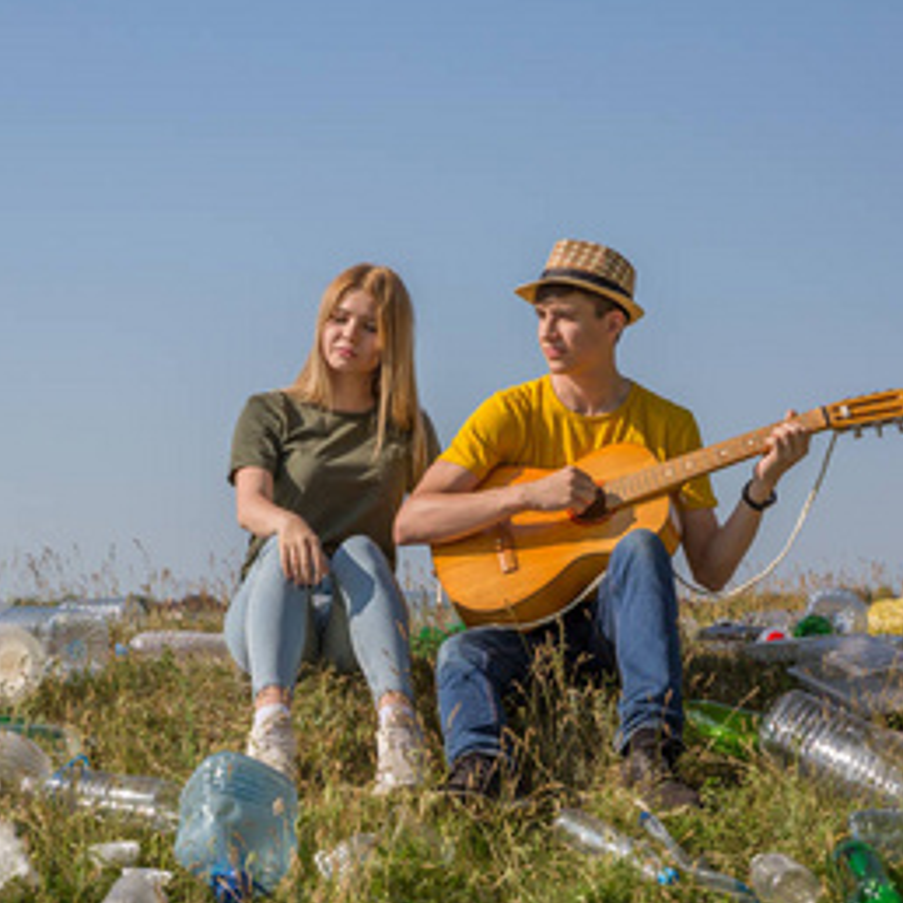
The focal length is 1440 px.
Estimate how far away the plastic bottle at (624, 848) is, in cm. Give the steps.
Edge pixels: (554, 815), (677, 880)
Physical size ≈ 35.8 cm
Size in pixels = √((677 - 554)² + (880 - 815)²) = 139 px
Distance from the camera = focal length × physical size / size in pixels = 1440 × 35.8 / 139 = 370.9 cm
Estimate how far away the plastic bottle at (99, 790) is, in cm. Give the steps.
Edge pixels: (42, 782), (177, 816)
Physical size ≈ 39.6 cm
Size in pixels = √((177 - 42)² + (816 - 782)²) = 139 px
Distance from the camera = focal length × physical size / size in pixels = 1440 × 39.6 / 139 = 410.2 cm
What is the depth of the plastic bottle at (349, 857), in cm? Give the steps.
Edge pixels: (316, 872), (378, 843)
Physical size ≈ 16.3 cm
Size in pixels = √((378 - 316)² + (872 - 843)²) = 68 px
Distance from the camera = focal length × physical size / size in pixels = 1440 × 16.3 / 68 = 345.2 cm
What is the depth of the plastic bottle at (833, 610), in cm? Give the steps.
Edge pixels: (812, 594), (866, 627)
Physical size ≈ 37.0 cm
Size in pixels = √((866 - 812)² + (627 - 594)²) = 63 px
Distance from the camera = focal length × physical size / size in pixels = 1440 × 37.0 / 63 = 845.7 cm
